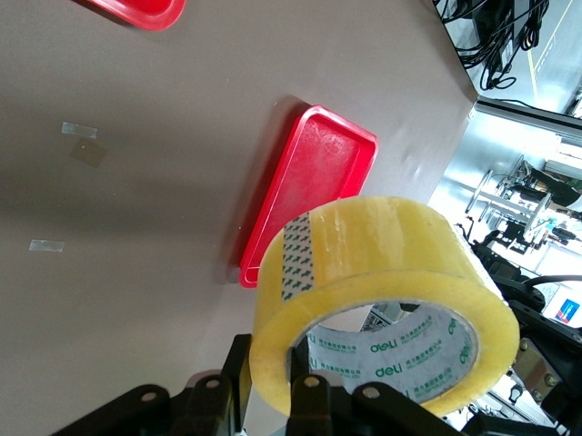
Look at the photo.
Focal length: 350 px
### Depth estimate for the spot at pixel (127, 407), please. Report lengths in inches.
4.1 inches

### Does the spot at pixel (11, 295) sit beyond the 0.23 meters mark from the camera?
yep

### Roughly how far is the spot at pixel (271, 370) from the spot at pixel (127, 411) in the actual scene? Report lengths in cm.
5.7 centimeters

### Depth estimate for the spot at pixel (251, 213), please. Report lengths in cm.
60.0 centimeters

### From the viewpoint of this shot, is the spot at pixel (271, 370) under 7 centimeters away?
nope

